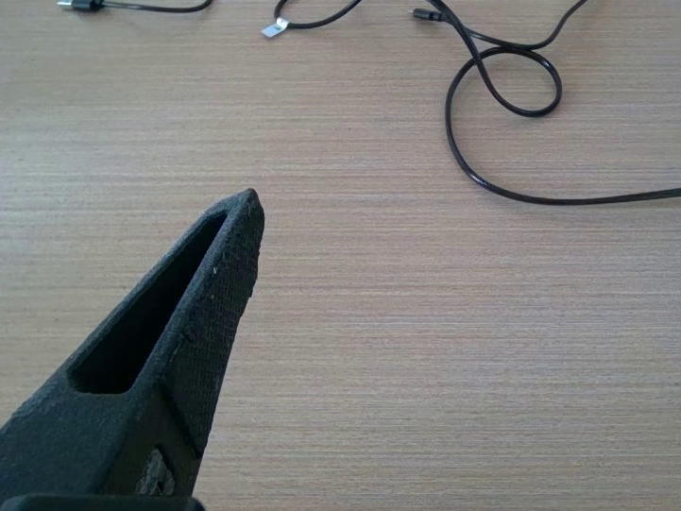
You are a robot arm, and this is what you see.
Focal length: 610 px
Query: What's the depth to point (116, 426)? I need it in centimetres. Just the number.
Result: 7.4
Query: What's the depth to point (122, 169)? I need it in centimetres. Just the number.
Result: 38.1
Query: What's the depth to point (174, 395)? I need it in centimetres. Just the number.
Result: 8.5
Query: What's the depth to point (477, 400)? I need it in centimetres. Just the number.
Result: 28.0
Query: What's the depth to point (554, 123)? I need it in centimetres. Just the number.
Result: 35.4
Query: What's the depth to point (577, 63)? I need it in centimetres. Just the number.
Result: 37.6
